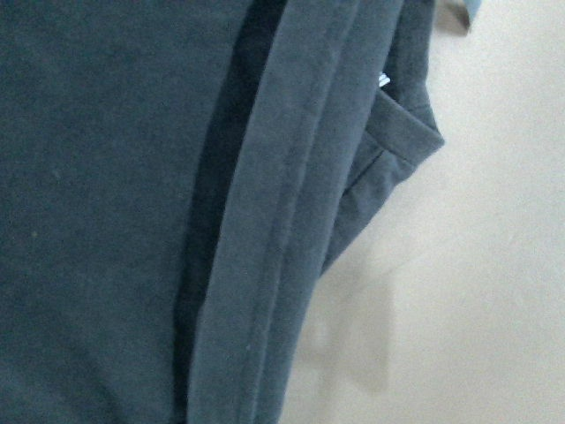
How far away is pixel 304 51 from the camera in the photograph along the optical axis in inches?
5.09

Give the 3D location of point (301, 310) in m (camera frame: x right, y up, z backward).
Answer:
(0.006, -0.032, -0.130)

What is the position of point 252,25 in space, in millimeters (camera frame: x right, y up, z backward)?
(-11, 65, -143)

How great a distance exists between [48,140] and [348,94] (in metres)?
0.094

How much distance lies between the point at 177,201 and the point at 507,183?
0.146 meters

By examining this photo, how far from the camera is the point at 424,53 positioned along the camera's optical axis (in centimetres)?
16.4

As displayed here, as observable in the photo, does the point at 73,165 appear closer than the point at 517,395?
Yes

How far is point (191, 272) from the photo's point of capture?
139 millimetres

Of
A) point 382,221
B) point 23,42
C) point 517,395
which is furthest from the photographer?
point 517,395

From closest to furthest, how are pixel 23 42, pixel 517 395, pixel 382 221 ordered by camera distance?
1. pixel 23 42
2. pixel 382 221
3. pixel 517 395

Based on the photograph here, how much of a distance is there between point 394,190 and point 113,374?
12.3 cm

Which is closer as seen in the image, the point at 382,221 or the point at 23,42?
the point at 23,42

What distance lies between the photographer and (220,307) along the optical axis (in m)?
0.131

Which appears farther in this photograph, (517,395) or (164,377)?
(517,395)

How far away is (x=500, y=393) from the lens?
0.615ft

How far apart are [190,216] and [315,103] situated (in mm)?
56

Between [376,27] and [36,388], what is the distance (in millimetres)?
156

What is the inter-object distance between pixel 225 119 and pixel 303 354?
9.3cm

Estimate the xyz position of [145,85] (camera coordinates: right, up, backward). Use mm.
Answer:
(-45, 41, -133)

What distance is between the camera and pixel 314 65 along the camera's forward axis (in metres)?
0.128

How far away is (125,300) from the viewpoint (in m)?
0.133

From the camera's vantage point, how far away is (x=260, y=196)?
128 mm

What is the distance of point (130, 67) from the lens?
0.131m
